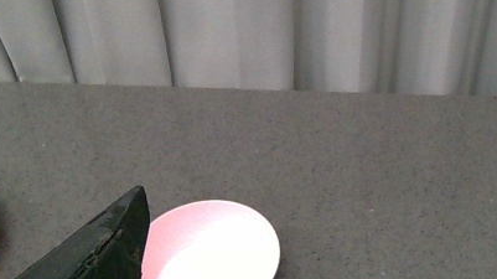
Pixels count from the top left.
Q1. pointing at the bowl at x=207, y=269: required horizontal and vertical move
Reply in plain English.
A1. 9.2 cm to the left and 29.3 cm down, then it's aligned.

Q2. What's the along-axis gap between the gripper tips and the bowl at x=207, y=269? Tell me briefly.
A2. I'd say 22.5 cm.

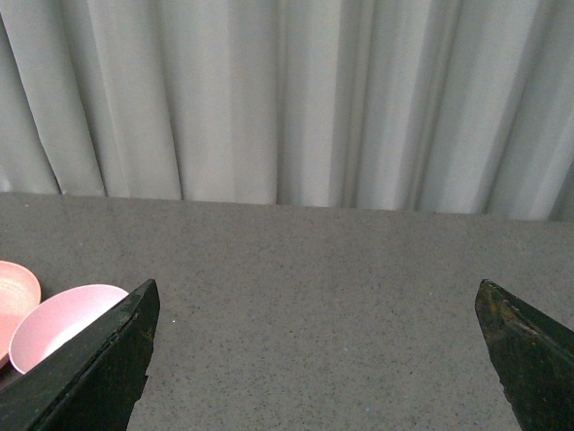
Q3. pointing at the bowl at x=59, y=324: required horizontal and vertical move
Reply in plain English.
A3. 25.5 cm to the left and 26.6 cm down, then it's aligned.

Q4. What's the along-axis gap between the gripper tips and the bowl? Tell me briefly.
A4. I'd say 22.8 cm.

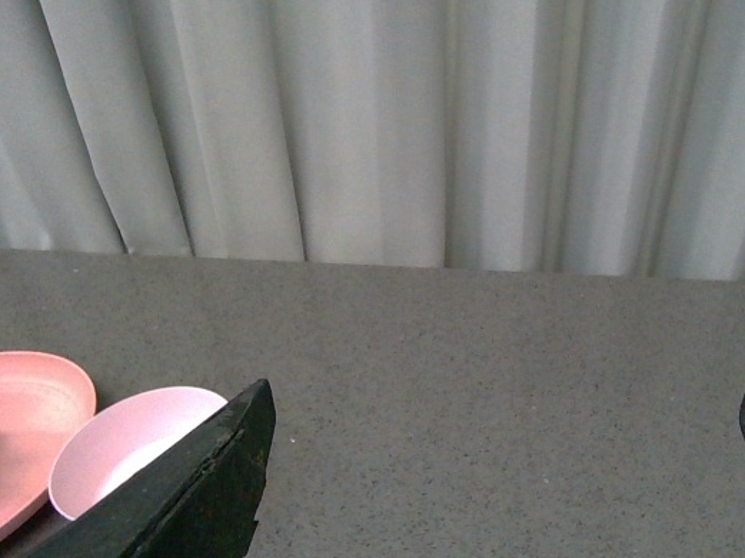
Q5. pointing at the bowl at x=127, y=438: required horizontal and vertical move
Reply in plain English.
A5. 25.5 cm to the left and 26.1 cm down, then it's aligned.

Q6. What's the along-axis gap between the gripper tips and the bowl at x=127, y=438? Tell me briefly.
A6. I'd say 23.1 cm.

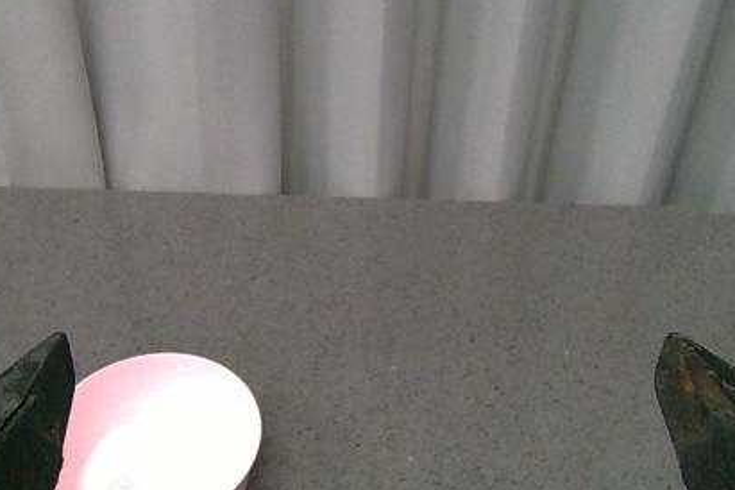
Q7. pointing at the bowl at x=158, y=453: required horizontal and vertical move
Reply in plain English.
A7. 9.2 cm to the left and 29.3 cm down, then it's aligned.

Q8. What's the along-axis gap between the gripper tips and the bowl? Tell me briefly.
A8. I'd say 22.4 cm.

